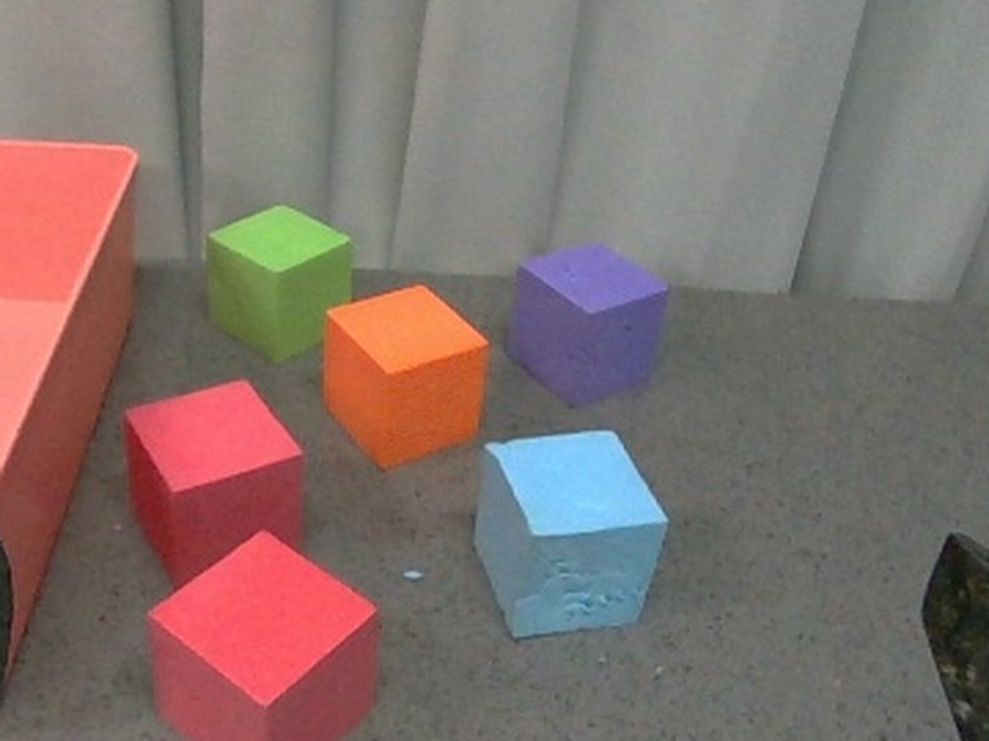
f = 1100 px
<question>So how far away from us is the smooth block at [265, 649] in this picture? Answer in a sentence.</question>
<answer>It's 38 cm away.</answer>
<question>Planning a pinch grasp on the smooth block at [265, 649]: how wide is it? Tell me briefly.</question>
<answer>Just about 8 cm.</answer>
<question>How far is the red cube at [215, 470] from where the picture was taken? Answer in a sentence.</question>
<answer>I'd say 45 cm.</answer>
